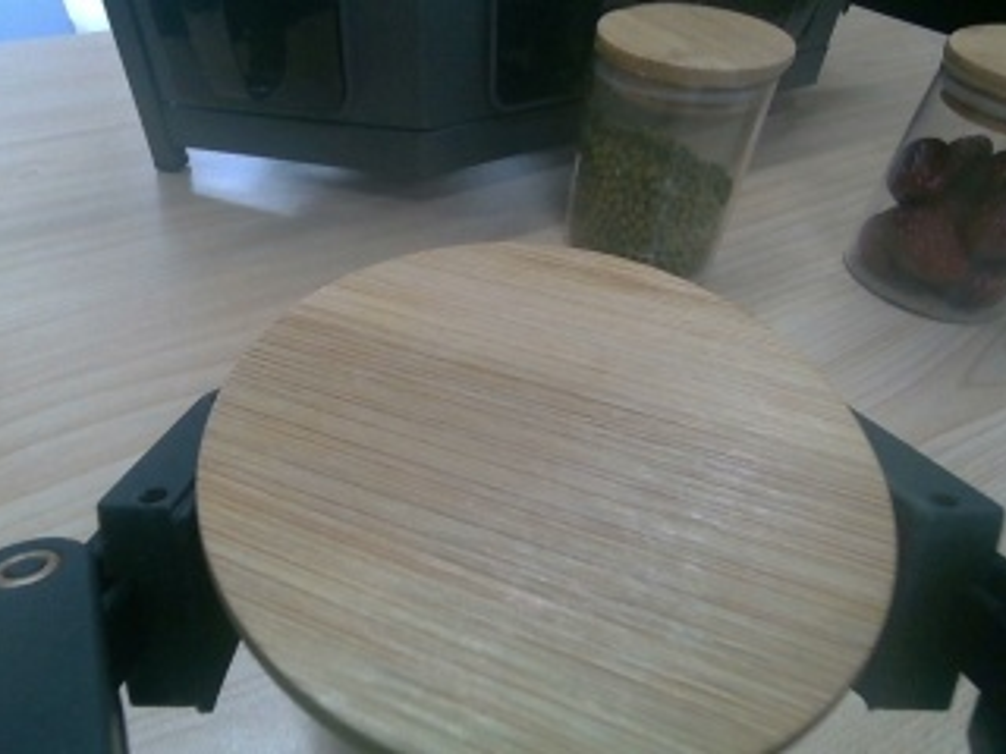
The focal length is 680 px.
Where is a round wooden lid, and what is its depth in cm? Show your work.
Position in the image: (548, 510)
Endpoints: (199, 494), (887, 503)
Size in pixels = √((887 - 199)² + (503 - 494)²) = 688 px
Physical size ≈ 6.5 cm
Depth = focal length × physical size / size in pixels = 680 × 6.5 / 688 = 6.4 cm
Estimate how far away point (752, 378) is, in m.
0.073
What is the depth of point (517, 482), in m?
0.064
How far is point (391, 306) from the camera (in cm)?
7.8
